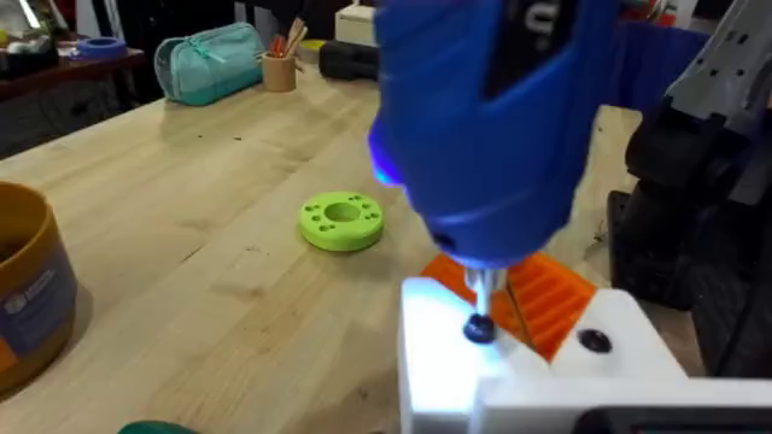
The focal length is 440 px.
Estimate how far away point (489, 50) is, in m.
0.08
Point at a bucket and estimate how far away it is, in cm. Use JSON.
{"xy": [24, 289], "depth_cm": 27.1}
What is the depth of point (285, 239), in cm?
44.8
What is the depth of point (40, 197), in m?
0.31
